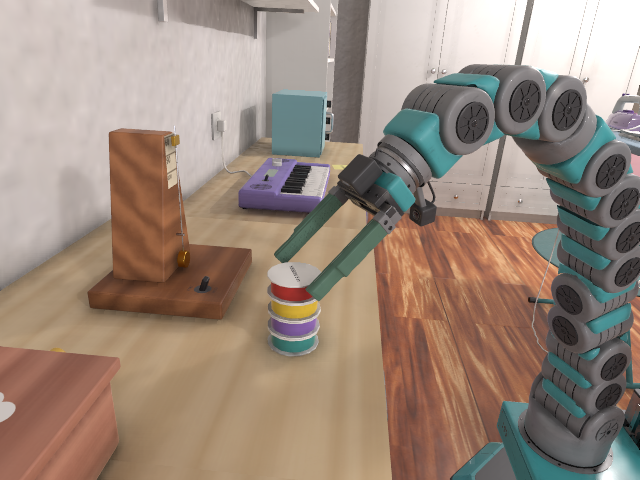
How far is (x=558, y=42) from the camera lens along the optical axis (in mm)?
2957

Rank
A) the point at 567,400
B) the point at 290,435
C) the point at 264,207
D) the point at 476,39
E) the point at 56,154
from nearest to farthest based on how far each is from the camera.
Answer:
the point at 290,435, the point at 56,154, the point at 567,400, the point at 264,207, the point at 476,39

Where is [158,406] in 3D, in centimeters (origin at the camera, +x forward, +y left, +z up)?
(41.7, 15.0, -15.5)

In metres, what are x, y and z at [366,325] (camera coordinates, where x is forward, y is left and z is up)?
(0.561, -0.058, -0.107)

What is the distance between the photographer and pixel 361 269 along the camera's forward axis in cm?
70.8

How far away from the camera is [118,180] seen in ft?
1.829

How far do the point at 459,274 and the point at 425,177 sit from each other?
7.201 feet

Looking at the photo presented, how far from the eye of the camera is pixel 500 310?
7.213 feet

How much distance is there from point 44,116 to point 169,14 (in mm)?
533

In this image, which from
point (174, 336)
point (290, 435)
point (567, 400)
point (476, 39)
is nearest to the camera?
point (290, 435)

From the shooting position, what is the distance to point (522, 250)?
9.615 feet

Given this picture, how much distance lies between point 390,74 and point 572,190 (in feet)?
8.891

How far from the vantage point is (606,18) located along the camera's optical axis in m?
2.884

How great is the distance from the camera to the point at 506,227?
3.332 m

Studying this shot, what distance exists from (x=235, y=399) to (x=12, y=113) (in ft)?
1.593

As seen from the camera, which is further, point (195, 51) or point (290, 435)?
point (195, 51)

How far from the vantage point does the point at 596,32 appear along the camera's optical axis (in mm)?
2911

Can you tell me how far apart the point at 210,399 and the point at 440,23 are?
3121 millimetres

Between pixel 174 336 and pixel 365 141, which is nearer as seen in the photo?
pixel 174 336

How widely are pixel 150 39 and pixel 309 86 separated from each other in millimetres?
1319

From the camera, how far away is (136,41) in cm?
90.9

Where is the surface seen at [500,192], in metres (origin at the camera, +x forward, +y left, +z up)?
(3.352, -1.349, 0.355)
